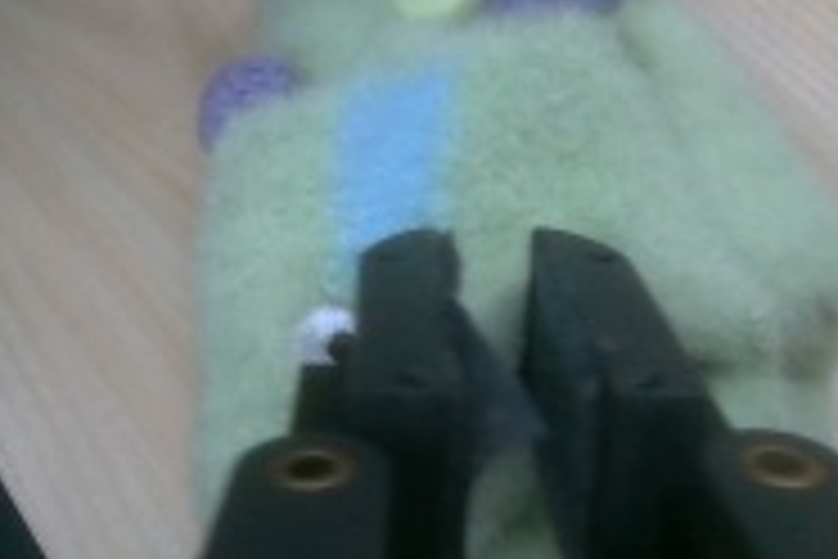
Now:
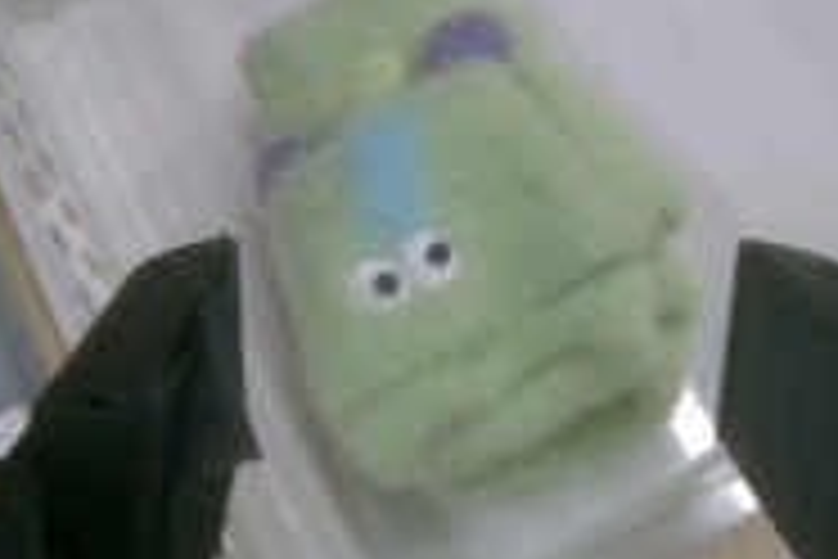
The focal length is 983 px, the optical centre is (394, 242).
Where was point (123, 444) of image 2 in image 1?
on the gripper
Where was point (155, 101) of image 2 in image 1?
out of view
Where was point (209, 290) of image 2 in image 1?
on the gripper
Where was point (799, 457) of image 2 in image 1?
on the gripper
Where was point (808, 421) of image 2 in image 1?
on the gripper
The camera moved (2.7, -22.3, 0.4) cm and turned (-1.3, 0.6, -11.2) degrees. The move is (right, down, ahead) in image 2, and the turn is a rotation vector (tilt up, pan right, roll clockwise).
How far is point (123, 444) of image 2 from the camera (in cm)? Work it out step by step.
Same point in image 1: it moves with the camera, so can't triangulate
Estimated depth ≈ 6.6 cm
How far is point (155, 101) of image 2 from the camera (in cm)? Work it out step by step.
Same point in image 1: out of view, so can't triangulate
Estimated depth ≈ 26.4 cm
